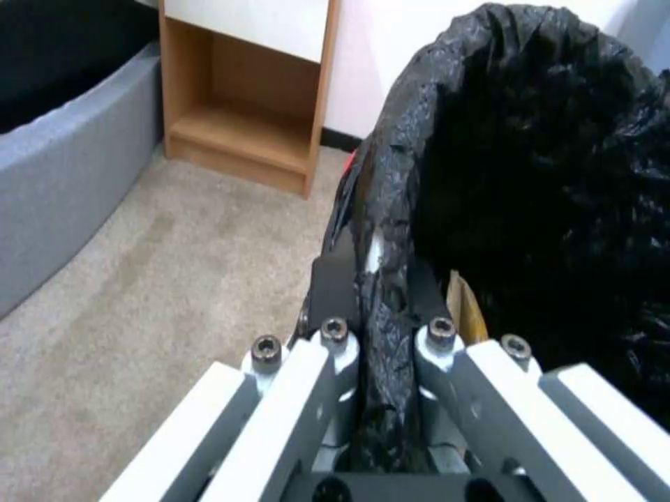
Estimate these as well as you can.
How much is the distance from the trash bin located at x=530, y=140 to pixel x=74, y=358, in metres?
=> 0.612 metres
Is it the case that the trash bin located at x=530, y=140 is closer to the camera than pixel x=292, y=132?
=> Yes
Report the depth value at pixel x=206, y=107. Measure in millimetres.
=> 1029 millimetres
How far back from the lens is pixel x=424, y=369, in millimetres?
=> 87 millimetres
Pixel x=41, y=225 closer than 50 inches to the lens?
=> Yes
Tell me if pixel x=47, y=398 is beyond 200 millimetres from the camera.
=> Yes
